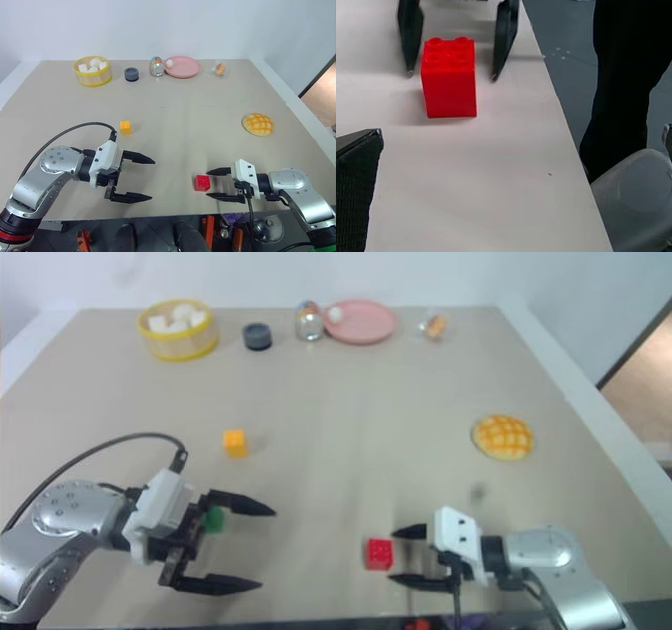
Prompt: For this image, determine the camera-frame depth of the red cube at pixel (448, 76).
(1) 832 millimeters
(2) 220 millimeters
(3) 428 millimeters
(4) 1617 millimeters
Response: 2

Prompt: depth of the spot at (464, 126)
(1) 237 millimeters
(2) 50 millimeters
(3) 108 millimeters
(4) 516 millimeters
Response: 1

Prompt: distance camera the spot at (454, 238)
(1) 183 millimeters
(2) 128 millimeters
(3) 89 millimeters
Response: 1

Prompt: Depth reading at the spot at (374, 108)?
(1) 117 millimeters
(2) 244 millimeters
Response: 2

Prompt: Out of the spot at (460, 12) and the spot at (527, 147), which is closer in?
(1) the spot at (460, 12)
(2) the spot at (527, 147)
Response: 2

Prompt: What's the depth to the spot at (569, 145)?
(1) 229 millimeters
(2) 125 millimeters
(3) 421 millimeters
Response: 1

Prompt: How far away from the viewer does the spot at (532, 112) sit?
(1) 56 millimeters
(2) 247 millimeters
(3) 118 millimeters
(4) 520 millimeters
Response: 2

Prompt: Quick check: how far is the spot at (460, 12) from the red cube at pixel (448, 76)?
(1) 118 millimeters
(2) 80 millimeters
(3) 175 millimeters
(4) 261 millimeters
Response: 1

